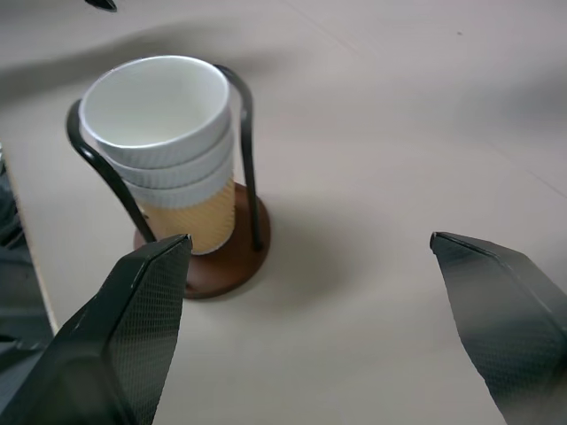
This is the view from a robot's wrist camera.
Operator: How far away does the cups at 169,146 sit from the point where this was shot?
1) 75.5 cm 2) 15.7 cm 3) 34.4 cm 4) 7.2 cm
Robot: 2
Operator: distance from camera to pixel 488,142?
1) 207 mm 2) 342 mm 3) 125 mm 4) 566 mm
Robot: 2
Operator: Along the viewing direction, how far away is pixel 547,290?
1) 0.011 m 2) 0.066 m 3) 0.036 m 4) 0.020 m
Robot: 2
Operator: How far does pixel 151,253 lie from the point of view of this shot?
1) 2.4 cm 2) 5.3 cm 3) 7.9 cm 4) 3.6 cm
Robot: 3
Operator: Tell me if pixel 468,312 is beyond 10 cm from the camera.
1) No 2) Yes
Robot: 1
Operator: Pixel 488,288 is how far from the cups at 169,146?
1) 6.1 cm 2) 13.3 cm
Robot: 2
